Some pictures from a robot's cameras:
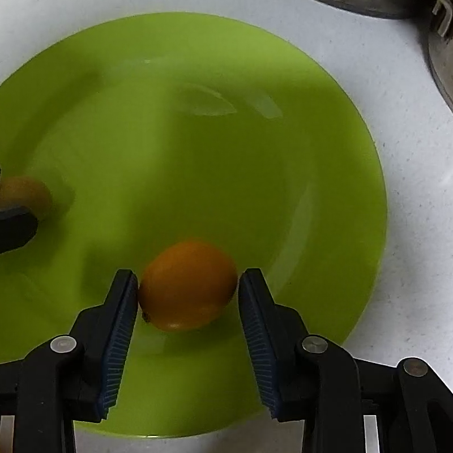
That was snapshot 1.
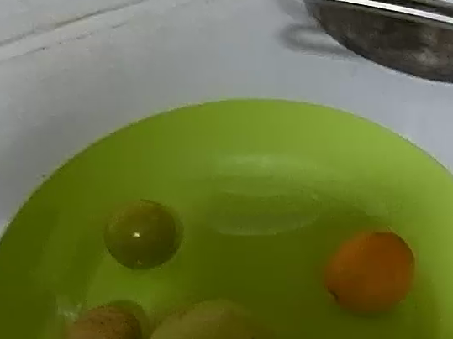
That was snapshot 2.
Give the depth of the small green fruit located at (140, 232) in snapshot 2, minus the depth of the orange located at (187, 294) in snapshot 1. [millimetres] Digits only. 98
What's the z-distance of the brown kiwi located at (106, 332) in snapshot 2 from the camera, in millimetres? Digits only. 183
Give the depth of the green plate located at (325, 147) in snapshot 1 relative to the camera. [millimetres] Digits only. 159
